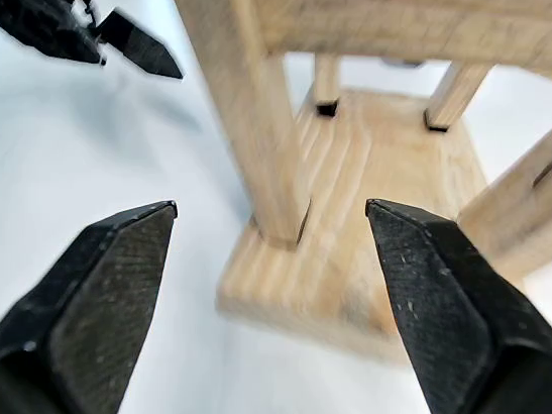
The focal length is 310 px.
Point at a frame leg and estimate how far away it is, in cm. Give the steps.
Pixel: (463, 78)
Endpoints: (439, 83), (468, 102)
Span in pixels = √((468 - 439)² + (102 - 83)²) = 35 px
Actual span ≈ 2.6 cm
Distance from the camera = focal length · actual span / span in pixels = 310 · 2.6 / 35 = 23.0 cm
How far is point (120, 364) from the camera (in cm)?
6.6
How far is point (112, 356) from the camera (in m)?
0.063
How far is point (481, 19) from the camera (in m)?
0.068
